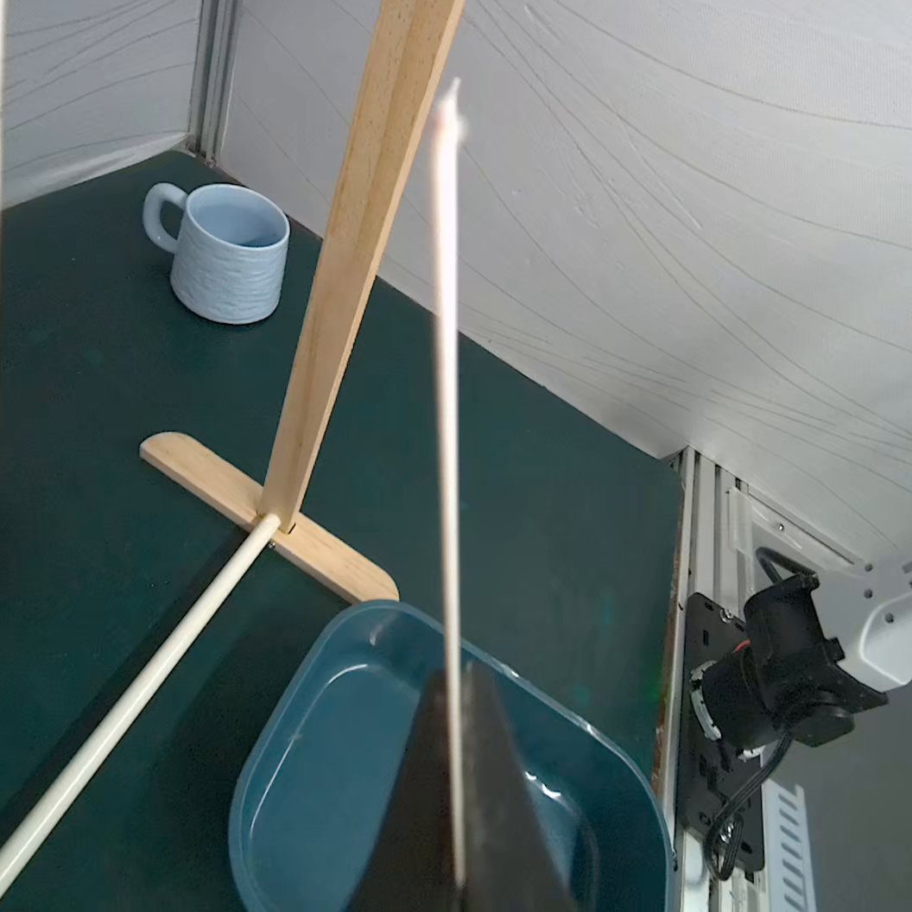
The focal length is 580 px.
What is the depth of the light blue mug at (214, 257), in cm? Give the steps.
True size ≈ 12.1 cm
Opposite edges: (214, 320), (216, 184)
Apparent size = sqrt((216 - 214)^2 + (320 - 184)^2) = 136 px
Depth = focal length * true size / apparent size = 580 * 12.1 / 136 = 51.6 cm
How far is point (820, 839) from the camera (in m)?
0.456
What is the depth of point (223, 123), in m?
0.742
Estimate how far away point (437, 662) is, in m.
0.388
